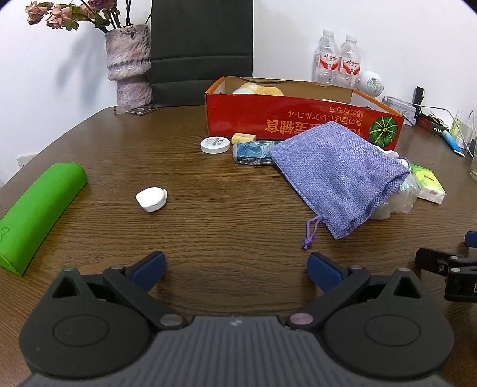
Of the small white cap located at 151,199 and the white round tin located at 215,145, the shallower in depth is the small white cap.
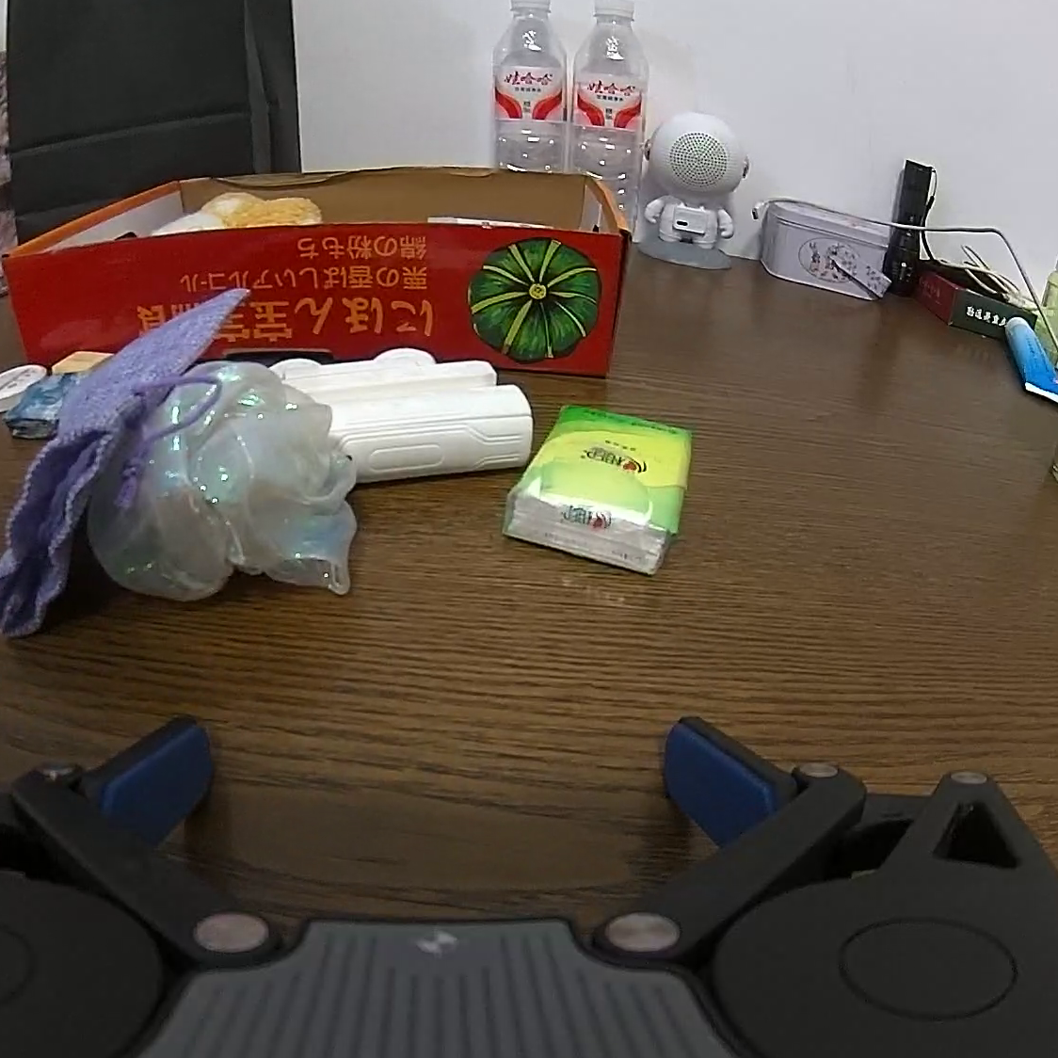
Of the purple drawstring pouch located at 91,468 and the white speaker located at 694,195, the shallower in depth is the purple drawstring pouch.
